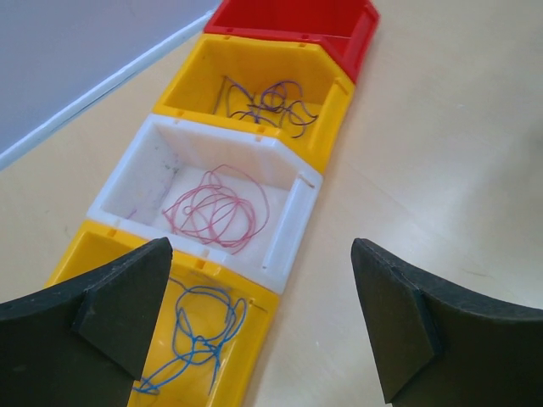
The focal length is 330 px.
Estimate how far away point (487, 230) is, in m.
0.30
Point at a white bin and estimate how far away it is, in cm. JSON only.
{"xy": [165, 163], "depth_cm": 35.9}
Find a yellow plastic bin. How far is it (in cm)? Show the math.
Pixel: (257, 64)
Edge pixels: (186, 60), (342, 117)
Size in the image = √((342 - 186)² + (117 - 60)²) = 166 px
True size ≈ 17.9 cm
Distance = focal length × true size / size in the image = 330 × 17.9 / 166 = 35.6 cm
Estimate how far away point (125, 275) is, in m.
0.11
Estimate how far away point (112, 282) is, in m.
0.10
